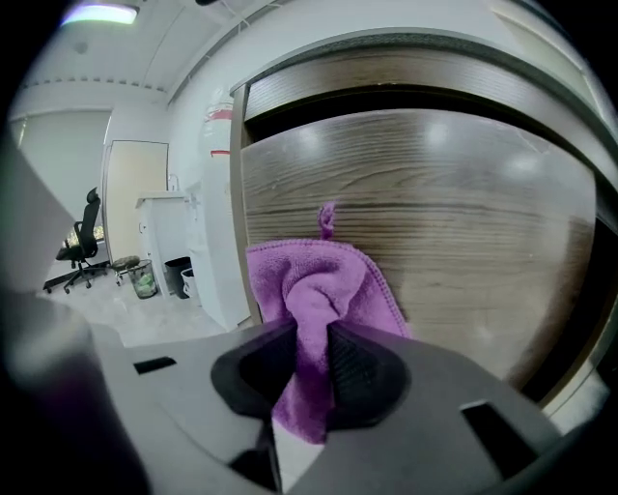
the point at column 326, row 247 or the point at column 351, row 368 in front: The point at column 351, row 368
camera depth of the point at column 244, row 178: 118 mm
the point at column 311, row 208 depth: 99 mm
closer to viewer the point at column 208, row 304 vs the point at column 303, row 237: The point at column 303, row 237
